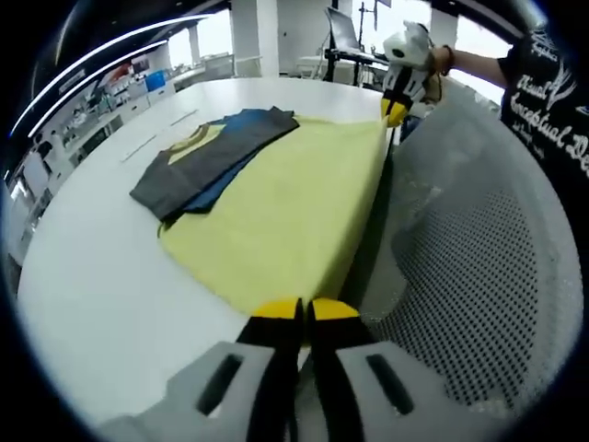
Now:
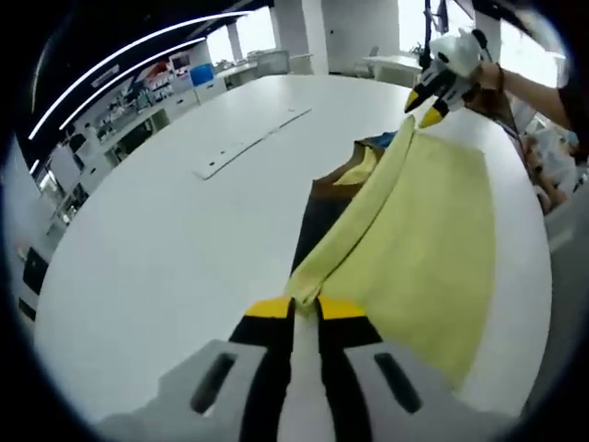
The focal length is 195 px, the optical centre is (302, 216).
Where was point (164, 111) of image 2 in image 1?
[120, 117]
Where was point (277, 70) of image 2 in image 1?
[222, 74]
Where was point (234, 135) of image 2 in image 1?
[145, 135]
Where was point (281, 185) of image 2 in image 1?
[149, 158]
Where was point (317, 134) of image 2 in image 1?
[185, 127]
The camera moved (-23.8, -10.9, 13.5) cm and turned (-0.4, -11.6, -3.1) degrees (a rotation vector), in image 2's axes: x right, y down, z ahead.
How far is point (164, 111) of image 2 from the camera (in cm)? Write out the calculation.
Match in image 1: (120, 117)
Lens distortion: too large to triangulate
Depth by eye ≈ 144.7 cm
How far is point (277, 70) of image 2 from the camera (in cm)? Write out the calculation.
Match in image 1: (222, 74)
Lens distortion: too large to triangulate
Depth by eye ≈ 202.9 cm
